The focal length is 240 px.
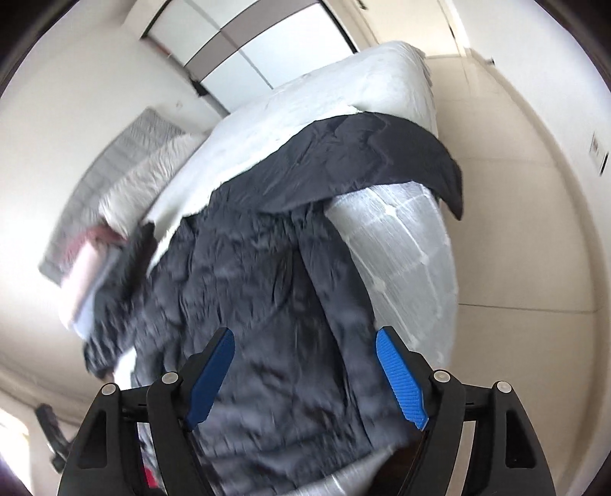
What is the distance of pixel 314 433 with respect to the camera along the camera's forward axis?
0.18m

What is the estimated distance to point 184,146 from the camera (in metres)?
1.37

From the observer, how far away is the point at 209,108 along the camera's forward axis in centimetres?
207.4

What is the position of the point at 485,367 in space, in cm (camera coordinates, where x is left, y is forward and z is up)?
(-47.6, 45.1, -26.8)

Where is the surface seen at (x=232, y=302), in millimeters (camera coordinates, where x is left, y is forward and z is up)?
(90, 277, -44)

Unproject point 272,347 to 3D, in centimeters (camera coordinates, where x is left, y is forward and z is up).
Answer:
(3.4, 22.2, -8.0)

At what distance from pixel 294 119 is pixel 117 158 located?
1.81m

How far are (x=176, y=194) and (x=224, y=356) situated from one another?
118.2cm

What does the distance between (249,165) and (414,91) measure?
1.647 feet

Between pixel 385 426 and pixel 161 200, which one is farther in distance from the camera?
pixel 161 200

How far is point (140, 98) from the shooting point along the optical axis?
1.41 metres

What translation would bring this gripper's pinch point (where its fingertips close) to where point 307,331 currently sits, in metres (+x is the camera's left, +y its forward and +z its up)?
(0.000, 0.087, -0.024)

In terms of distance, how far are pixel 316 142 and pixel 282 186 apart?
0.11m

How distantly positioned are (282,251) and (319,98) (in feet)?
2.26

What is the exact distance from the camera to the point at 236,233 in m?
0.39

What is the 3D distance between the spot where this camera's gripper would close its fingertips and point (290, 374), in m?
0.10

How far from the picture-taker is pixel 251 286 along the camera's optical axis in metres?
0.27

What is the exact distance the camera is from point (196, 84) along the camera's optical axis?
5.978 ft

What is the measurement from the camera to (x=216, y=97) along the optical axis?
2003 mm

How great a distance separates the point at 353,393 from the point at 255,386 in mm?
96

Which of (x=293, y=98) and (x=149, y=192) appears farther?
(x=149, y=192)

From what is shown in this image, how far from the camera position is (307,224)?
0.30 metres

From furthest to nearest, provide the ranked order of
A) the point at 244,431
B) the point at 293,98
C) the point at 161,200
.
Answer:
the point at 161,200
the point at 293,98
the point at 244,431

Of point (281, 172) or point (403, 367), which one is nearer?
point (403, 367)

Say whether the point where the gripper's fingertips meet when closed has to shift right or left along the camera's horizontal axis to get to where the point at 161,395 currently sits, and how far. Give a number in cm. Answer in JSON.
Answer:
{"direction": "left", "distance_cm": 4.9}

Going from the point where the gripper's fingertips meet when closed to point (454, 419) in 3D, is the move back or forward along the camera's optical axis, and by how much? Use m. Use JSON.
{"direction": "back", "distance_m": 0.080}

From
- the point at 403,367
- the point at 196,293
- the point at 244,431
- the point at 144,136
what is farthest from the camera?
the point at 144,136
